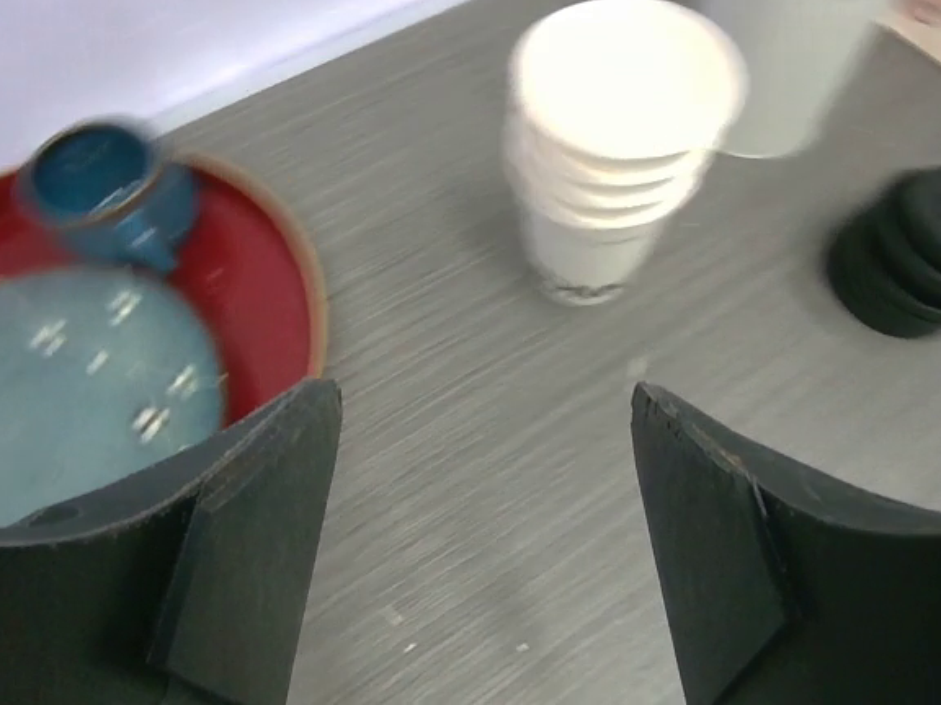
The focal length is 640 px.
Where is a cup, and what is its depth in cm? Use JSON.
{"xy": [102, 186], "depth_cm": 38.1}
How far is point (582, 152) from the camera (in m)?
0.254
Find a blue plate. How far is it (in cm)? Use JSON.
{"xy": [98, 379], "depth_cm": 35.8}
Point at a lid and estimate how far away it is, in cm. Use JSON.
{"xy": [621, 77], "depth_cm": 27.0}
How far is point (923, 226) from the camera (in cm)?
33.2
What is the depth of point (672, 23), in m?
0.276
